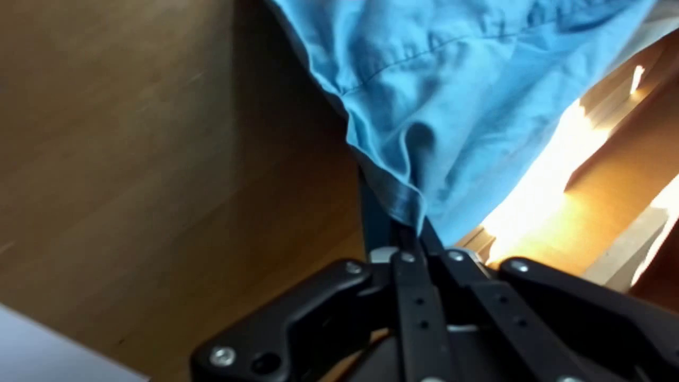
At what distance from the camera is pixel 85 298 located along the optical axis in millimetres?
251

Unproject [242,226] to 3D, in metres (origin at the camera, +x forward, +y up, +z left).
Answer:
(0.298, -0.026, 0.076)

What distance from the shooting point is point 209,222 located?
279 millimetres

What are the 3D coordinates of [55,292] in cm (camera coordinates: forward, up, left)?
(23.8, -6.1, 17.4)

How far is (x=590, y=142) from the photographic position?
554mm

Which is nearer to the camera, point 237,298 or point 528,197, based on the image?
point 237,298

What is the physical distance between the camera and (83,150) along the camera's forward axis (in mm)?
213

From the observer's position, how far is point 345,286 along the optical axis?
11.1cm

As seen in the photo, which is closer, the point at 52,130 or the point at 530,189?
the point at 52,130

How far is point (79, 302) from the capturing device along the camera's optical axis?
9.82 inches

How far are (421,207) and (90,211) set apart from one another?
0.195 meters

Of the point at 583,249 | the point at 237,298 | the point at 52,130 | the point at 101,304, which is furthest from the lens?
the point at 583,249

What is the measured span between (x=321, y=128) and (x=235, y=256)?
12.2 centimetres

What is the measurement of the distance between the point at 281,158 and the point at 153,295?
135 millimetres

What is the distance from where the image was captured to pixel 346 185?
0.339 metres

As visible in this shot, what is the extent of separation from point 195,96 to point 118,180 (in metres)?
0.067

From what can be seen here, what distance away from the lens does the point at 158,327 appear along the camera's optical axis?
0.967 feet

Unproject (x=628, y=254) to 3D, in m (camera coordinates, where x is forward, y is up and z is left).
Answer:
(0.340, -0.054, -0.251)

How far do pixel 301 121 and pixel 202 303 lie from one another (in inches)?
6.47

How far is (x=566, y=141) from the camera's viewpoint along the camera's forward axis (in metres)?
0.529

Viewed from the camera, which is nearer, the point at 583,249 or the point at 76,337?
the point at 76,337

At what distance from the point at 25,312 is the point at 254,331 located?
226mm

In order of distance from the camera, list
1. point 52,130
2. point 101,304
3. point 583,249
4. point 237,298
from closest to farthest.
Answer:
point 52,130 → point 101,304 → point 237,298 → point 583,249
